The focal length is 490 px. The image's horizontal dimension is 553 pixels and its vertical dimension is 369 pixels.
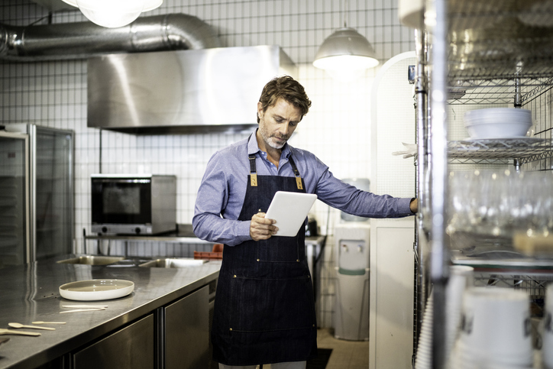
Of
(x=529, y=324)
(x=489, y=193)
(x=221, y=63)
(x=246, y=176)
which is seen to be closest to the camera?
(x=529, y=324)

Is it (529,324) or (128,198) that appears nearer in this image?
(529,324)

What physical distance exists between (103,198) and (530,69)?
11.9ft

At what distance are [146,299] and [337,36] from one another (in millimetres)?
2361

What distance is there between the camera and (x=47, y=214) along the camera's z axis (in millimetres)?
4598

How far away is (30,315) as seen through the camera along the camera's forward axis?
171 cm

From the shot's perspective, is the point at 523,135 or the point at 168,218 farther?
the point at 168,218

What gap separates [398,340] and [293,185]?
4.03ft

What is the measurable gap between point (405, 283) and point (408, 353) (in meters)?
0.38

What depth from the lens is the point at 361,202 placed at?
2141 millimetres

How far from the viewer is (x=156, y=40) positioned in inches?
163

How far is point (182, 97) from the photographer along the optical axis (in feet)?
13.4

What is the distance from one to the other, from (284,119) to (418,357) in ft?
4.03

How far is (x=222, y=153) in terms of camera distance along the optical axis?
206cm

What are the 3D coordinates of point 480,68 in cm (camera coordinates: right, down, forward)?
(56, -32, 132)

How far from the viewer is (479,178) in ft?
3.79

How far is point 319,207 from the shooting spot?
4.40 m

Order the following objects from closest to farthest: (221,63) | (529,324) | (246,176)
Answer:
(529,324)
(246,176)
(221,63)

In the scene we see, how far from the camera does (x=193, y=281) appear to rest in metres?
2.37

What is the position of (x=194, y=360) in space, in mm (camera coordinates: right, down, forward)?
(-408, 877, 2410)

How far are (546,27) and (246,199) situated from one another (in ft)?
4.13

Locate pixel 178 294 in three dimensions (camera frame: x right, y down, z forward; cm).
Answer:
(-44, 50, 219)

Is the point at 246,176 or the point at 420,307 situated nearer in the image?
the point at 420,307
